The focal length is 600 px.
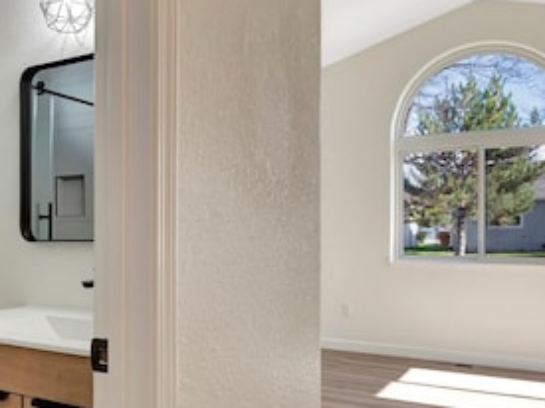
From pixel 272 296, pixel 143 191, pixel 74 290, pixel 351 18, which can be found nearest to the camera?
pixel 143 191

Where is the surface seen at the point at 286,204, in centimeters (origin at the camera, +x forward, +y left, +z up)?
(142, -3, 0)

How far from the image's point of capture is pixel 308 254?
153 cm

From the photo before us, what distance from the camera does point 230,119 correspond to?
3.90 ft

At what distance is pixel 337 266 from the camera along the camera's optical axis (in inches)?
223

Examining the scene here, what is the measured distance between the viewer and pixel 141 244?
0.98 meters

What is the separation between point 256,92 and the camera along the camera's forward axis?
1.29m

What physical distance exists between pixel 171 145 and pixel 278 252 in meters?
0.47

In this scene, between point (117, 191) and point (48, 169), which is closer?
point (117, 191)

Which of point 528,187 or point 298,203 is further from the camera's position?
point 528,187

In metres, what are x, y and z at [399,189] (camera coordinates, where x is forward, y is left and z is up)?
(5.60, -1.10, 0.13)

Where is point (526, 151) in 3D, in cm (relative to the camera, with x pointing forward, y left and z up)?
(527, -203, 42)

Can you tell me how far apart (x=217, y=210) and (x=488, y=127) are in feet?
15.4

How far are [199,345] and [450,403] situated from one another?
11.1 feet

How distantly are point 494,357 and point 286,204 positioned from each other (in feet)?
13.8

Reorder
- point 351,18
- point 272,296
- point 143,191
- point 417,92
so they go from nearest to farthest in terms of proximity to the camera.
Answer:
point 143,191
point 272,296
point 351,18
point 417,92

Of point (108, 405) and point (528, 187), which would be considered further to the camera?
point (528, 187)

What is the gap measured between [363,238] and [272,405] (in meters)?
4.31

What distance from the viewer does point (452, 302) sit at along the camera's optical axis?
5252 millimetres

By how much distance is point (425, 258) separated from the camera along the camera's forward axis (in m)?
5.56

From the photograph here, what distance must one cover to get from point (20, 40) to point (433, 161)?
414 centimetres

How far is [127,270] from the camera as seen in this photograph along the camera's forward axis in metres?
0.99

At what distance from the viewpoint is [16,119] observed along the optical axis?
2.13 metres
